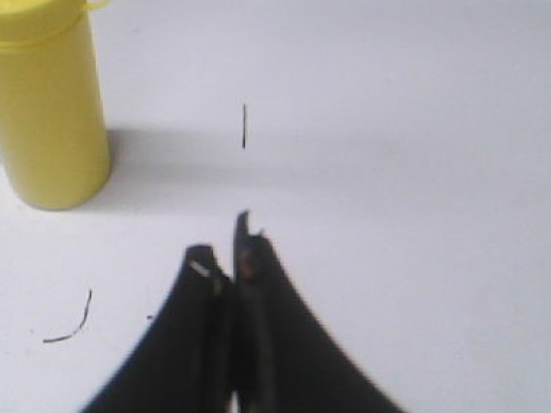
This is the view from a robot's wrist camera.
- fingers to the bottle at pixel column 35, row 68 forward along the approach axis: 21.8 cm.
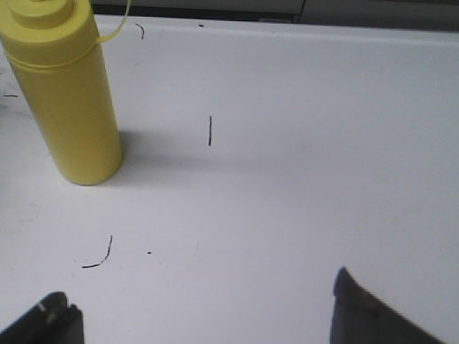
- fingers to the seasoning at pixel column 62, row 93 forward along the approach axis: 20.5 cm.
